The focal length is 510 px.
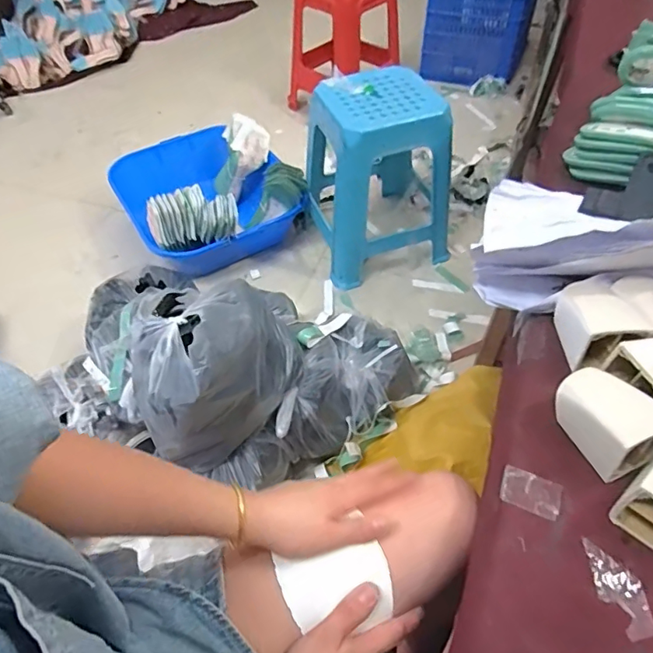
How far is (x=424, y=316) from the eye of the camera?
1450 millimetres

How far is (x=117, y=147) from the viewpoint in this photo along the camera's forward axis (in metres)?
2.130

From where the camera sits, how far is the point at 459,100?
221.2cm

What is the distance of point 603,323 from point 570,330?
0.097 feet

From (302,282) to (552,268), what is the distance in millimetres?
1099

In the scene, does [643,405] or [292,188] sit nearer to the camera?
[643,405]

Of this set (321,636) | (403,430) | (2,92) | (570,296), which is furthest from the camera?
(2,92)

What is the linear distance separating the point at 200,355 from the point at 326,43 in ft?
5.635

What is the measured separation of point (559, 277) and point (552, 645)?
13.49 inches

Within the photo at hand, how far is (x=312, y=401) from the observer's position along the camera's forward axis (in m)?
1.050

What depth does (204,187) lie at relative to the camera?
1.799 meters

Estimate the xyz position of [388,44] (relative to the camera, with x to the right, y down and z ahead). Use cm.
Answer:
(24.6, -112.8, 208.0)

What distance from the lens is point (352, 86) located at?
1.347 m

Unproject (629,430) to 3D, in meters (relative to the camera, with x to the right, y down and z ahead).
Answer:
(0.235, 0.081, 0.398)

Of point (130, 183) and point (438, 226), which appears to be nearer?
point (438, 226)

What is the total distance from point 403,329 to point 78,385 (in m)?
0.831

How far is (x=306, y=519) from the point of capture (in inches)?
16.57

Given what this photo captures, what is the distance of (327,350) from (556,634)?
789 mm

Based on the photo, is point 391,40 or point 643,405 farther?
point 391,40

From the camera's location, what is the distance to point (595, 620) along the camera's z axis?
1.170 ft

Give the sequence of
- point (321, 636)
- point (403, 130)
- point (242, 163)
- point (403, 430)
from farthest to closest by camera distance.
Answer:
point (242, 163), point (403, 130), point (403, 430), point (321, 636)

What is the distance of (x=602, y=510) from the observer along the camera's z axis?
0.403 metres

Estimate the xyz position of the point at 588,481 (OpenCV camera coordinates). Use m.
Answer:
(0.218, 0.129, 0.425)
